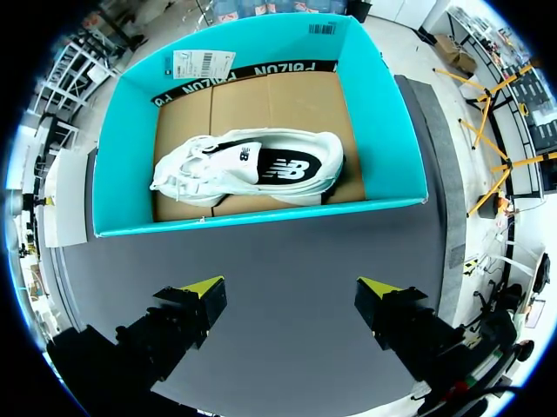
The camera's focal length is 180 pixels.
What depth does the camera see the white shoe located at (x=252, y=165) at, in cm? 19.0
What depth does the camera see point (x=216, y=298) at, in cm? 9.0
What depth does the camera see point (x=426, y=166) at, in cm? 28.6
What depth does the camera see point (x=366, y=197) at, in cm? 27.5
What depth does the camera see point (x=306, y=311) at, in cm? 28.8
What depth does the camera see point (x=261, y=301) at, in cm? 29.0
